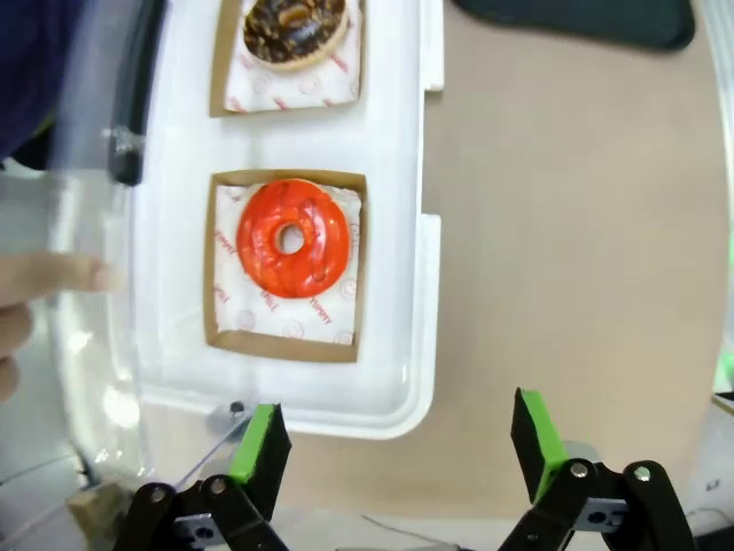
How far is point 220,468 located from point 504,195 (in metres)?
0.29

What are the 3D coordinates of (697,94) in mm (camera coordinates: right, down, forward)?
(321, -181, 280)

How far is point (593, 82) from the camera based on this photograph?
0.30 metres

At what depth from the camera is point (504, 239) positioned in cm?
32.2

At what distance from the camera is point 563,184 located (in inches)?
12.24

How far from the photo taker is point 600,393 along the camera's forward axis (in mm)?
321

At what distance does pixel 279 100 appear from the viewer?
0.33 metres

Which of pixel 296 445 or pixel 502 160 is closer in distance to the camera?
pixel 502 160

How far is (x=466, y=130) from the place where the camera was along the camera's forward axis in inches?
12.53

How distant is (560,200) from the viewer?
312mm

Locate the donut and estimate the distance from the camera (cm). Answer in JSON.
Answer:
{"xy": [293, 238], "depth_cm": 32.4}

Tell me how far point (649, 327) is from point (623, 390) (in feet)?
0.20

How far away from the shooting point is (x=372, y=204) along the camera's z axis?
0.33 metres

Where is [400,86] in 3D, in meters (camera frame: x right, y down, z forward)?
(0.028, -0.160, 0.316)

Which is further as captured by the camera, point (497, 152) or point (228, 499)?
point (497, 152)

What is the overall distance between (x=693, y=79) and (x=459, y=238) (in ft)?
0.98

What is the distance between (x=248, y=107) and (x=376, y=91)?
0.11 metres
